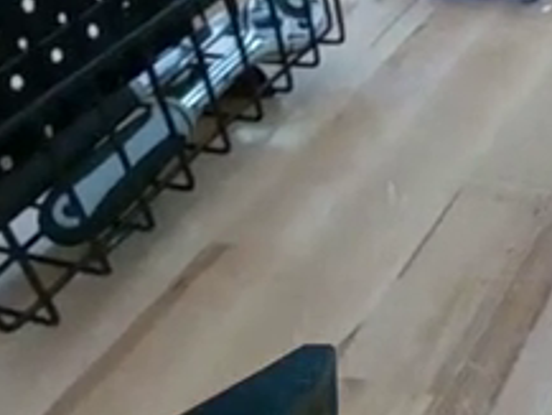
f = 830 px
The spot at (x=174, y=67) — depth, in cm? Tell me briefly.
The depth of the spot at (x=174, y=67) is 40.8 cm.
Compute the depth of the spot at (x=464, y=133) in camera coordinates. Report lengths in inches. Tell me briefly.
The spot at (x=464, y=133) is at a depth of 14.7 in.
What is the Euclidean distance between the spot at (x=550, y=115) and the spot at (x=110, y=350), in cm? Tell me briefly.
The Euclidean distance from the spot at (x=550, y=115) to the spot at (x=110, y=350) measures 21.0 cm.
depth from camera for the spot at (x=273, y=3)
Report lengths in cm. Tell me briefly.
The spot at (x=273, y=3) has a depth from the camera of 42.0 cm.
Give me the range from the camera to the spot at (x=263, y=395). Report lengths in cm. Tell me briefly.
The depth of the spot at (x=263, y=395) is 9.0 cm.
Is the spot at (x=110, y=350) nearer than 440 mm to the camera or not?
Yes.
